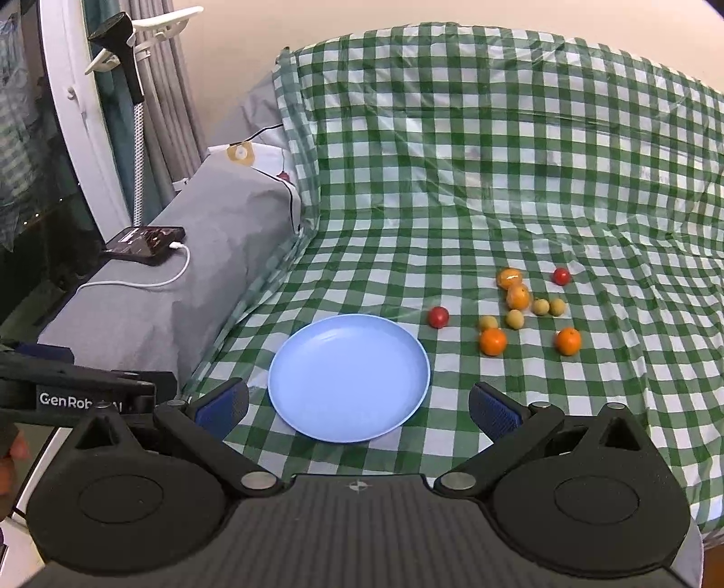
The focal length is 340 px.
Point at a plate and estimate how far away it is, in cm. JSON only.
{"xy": [349, 425], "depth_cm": 36.4}
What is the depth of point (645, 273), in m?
0.472
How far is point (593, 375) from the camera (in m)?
0.368
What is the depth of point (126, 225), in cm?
93.3
